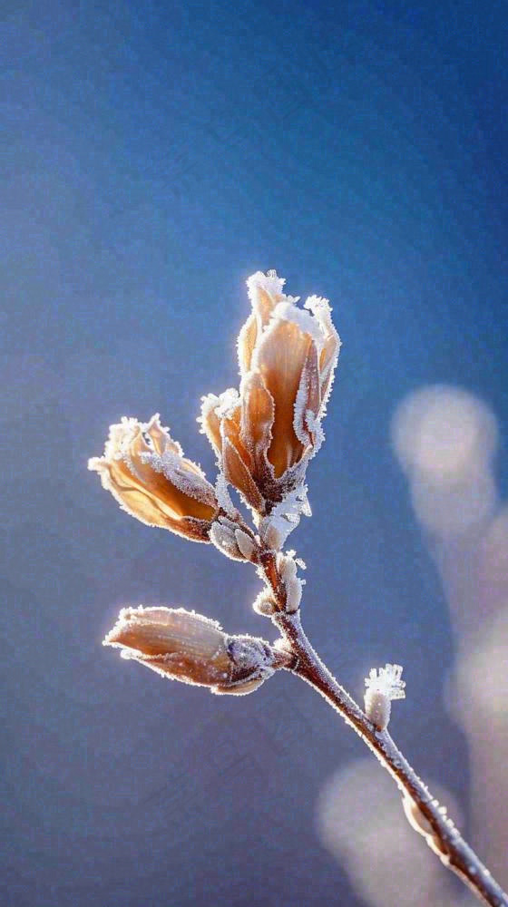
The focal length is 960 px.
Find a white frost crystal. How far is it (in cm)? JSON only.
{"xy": [383, 693], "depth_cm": 7.7}
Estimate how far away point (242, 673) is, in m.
0.081
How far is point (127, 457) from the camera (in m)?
0.084
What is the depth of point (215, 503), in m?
0.085
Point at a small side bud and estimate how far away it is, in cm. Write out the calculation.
Position in the image: (192, 649)
Edge pixels: (114, 626), (272, 673)
Size in the image = √((272 − 114)² + (673 − 626)²) = 165 px
Real size ≈ 1.4 cm
Distance = focal length × real size ÷ size in the image = 960 × 1.4 ÷ 165 = 8.1 cm
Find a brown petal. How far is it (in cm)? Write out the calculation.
Position in the image: (283, 385)
Edge pixels: (281, 318), (283, 473)
Size in the image = √((283 − 281)² + (473 − 318)²) = 155 px
Real size ≈ 1.3 cm
Distance = focal length × real size ÷ size in the image = 960 × 1.3 ÷ 155 = 8.1 cm
